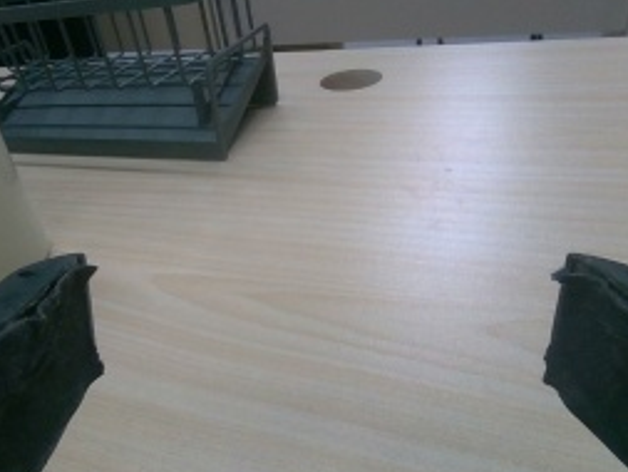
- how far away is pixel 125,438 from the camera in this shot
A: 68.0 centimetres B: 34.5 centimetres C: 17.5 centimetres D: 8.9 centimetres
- C
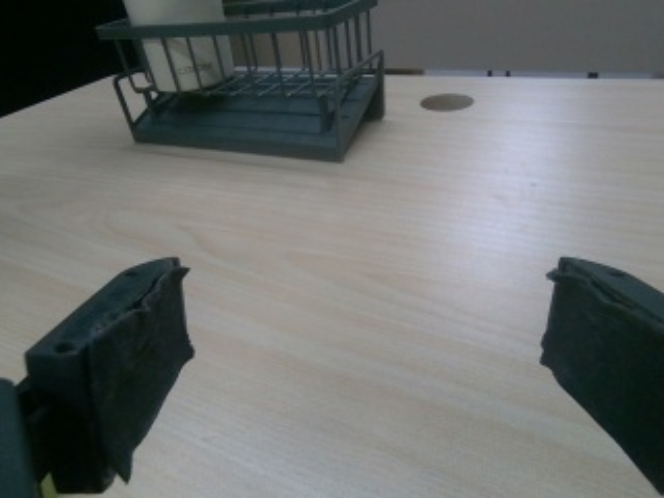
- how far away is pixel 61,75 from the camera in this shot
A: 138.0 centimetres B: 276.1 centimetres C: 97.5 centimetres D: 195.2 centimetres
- A
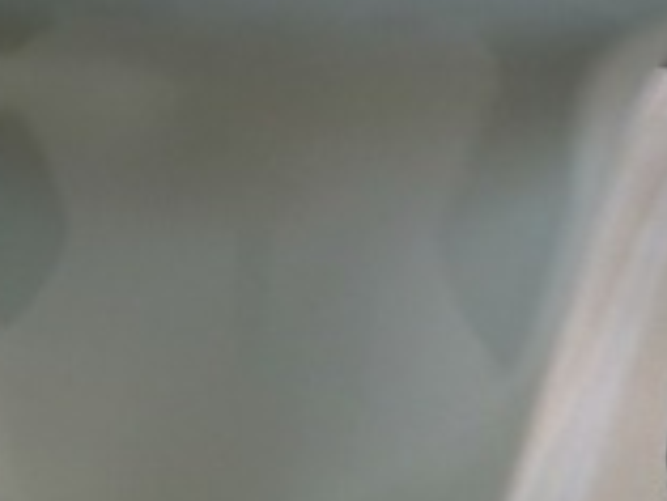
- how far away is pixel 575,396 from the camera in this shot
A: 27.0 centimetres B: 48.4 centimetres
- A
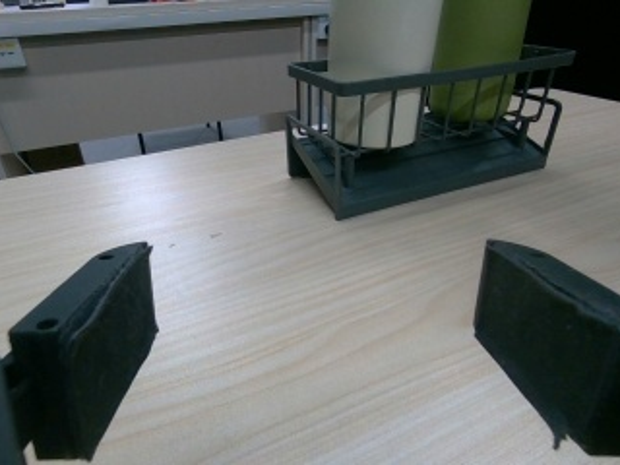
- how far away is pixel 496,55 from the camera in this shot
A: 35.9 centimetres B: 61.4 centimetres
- A
